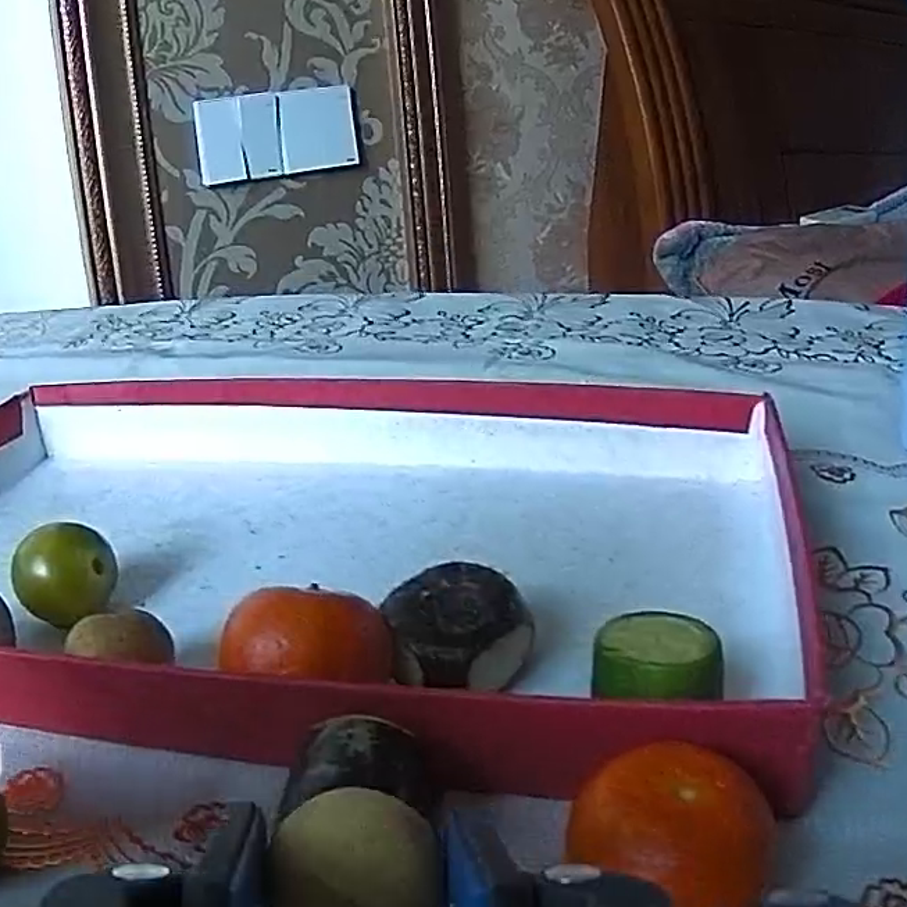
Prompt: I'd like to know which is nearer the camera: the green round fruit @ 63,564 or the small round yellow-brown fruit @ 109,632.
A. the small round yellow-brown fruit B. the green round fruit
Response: A

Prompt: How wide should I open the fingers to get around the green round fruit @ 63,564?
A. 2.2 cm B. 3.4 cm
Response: B

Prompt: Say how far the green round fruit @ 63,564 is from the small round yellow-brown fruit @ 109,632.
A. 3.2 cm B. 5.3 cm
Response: B

